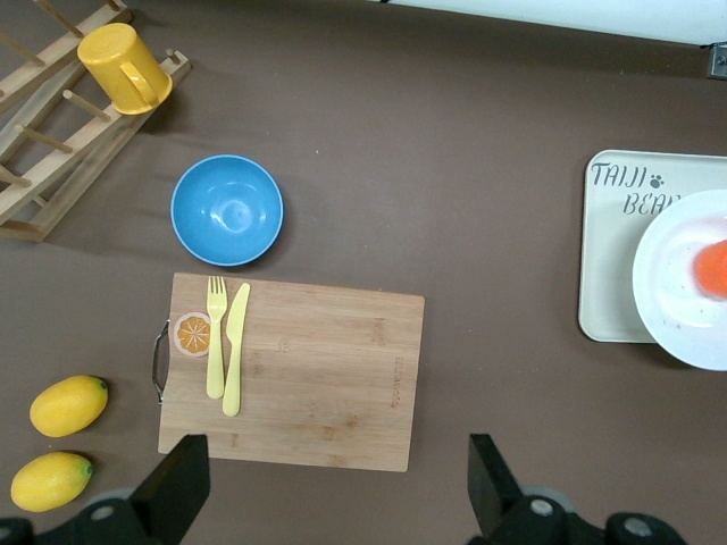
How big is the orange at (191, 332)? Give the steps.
Real span ≈ 5.6 cm
Opposite edges: (191, 312), (191, 355)
Span in pixels = 355 − 312 = 43 px
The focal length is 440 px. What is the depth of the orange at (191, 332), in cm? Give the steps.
Distance from the camera = focal length × real span / span in pixels = 440 × 5.6 / 43 = 57.3 cm
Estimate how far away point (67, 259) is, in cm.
57.5
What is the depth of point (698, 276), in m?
0.607
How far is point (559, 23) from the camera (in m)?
0.601
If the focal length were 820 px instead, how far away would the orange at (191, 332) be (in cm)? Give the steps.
Distance from the camera = focal length × real span / span in pixels = 820 × 5.6 / 43 = 106.8 cm
